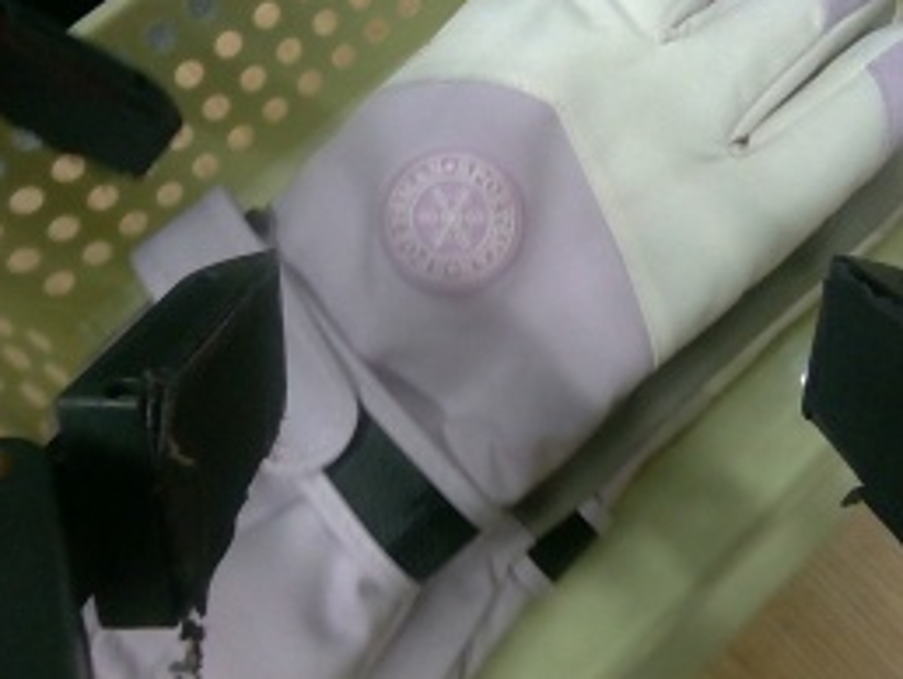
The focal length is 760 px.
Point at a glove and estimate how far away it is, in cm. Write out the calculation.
Pixel: (666, 89)
Edges: (363, 105), (635, 382)
Size in pixels = √((635 − 363)² + (382 − 105)²) = 388 px
True size ≈ 8.7 cm
Depth = focal length × true size / size in pixels = 760 × 8.7 / 388 = 17.0 cm
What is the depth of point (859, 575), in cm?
17.6
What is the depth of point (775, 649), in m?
0.17
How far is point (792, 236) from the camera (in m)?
0.15
